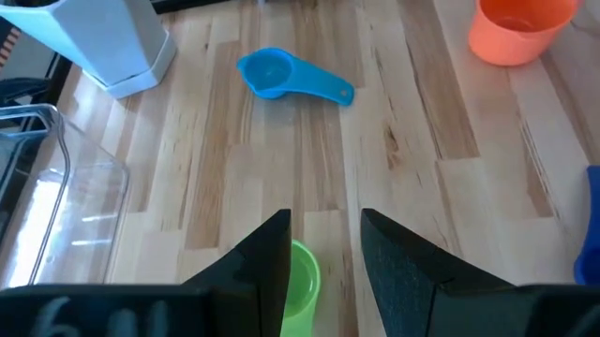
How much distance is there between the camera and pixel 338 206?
0.992 feet

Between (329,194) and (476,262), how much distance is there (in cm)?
14.3

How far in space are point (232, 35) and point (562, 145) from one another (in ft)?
1.37

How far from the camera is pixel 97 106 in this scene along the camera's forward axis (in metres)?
0.42

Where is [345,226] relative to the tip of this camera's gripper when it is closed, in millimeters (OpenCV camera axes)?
(32, 34, 183)

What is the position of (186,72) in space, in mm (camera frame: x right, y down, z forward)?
(-162, -137, 421)

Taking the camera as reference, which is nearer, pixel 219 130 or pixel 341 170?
pixel 341 170

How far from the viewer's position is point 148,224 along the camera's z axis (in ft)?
1.09

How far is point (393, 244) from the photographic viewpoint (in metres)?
0.08

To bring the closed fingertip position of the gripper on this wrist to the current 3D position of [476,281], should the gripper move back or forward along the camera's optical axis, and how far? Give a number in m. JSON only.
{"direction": "back", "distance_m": 0.050}

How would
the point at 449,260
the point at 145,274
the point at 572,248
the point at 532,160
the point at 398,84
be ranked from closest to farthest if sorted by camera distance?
1. the point at 449,260
2. the point at 572,248
3. the point at 532,160
4. the point at 145,274
5. the point at 398,84

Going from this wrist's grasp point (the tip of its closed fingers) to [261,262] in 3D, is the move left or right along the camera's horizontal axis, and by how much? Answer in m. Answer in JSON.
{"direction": "left", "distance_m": 0.019}

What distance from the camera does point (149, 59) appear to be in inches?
15.52

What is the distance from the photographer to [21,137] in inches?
15.55

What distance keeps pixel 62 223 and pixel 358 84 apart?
1.269ft

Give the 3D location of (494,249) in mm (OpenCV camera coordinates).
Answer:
(166, 68, 260)

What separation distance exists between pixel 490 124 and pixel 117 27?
0.42 metres

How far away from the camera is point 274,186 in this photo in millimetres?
324

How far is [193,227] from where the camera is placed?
0.32 m

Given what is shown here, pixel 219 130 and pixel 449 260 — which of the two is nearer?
pixel 449 260

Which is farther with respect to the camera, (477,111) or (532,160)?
(477,111)

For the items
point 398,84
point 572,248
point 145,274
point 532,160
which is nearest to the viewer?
point 572,248

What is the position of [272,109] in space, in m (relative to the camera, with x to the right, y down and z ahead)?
(-0.036, -0.075, 0.367)

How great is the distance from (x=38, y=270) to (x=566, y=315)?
17.77 inches

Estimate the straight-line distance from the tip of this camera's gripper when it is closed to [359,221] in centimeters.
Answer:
19.1

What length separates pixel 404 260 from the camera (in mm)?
71

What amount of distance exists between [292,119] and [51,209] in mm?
315
